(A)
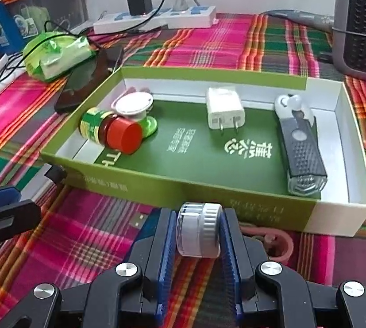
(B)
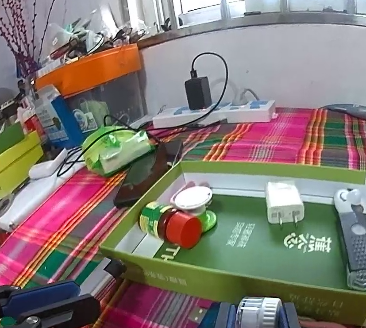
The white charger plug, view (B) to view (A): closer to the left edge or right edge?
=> Left edge
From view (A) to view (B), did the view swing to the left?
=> Yes
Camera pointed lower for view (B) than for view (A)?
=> No
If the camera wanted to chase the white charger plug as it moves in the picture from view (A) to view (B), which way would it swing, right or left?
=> Right
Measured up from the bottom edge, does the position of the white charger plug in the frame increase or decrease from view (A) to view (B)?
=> Decrease
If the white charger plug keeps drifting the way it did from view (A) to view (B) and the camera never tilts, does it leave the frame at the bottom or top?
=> Bottom
